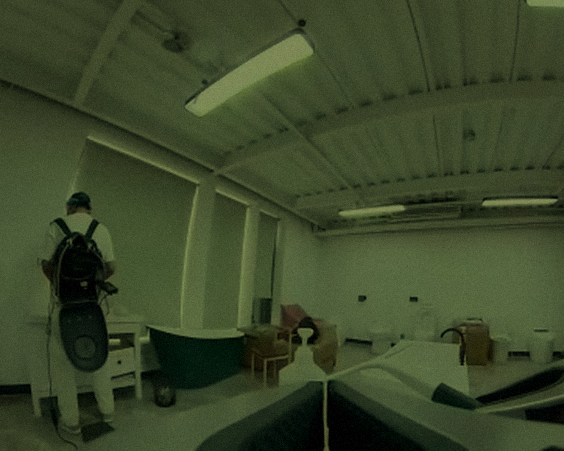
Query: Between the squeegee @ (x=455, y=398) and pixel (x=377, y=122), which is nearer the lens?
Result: The squeegee @ (x=455, y=398)
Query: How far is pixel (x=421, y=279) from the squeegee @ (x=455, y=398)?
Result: 16.7 ft
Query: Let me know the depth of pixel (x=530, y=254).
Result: 10.1 ft
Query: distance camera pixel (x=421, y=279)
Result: 14.1 ft
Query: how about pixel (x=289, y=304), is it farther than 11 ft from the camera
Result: Yep
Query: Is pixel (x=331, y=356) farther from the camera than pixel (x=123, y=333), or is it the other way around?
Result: Pixel (x=331, y=356)
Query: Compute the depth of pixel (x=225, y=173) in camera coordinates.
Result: 12.3 ft
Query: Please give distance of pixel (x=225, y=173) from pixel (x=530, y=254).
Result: 19.3 ft
